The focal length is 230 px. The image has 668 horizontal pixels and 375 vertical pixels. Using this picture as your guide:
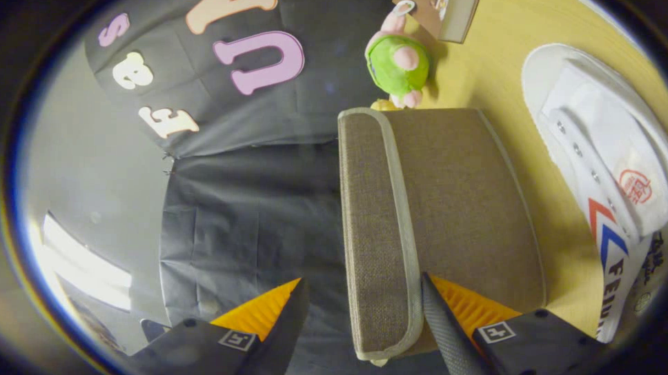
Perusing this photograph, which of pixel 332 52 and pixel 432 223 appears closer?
pixel 432 223

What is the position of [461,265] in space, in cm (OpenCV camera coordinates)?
(9.2, 6.6, 13.8)

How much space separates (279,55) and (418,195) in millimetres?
762

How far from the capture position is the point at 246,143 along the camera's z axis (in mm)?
1086

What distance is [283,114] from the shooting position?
0.913 m

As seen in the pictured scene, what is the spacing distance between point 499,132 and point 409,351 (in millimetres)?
263

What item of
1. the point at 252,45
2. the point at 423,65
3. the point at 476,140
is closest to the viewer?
the point at 476,140

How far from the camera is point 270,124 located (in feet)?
3.185

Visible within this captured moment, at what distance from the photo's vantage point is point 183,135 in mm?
987

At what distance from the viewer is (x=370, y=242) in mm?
148

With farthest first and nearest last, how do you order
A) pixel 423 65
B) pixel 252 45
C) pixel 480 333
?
pixel 252 45 → pixel 423 65 → pixel 480 333

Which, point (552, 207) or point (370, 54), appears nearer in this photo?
point (552, 207)

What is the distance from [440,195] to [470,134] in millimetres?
96

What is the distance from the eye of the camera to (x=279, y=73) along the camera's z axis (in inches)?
28.33

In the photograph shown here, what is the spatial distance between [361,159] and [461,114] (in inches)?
5.55

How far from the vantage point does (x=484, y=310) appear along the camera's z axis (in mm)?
77

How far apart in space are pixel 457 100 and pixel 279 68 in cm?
66.7

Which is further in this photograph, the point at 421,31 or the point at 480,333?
the point at 421,31

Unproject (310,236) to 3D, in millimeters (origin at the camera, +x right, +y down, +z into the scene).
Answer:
(-98, 219, 877)

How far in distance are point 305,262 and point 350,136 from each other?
0.759 meters

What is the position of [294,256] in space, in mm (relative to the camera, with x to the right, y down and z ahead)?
(-164, 309, 854)

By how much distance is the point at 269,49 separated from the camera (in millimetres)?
617

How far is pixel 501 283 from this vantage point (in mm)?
125
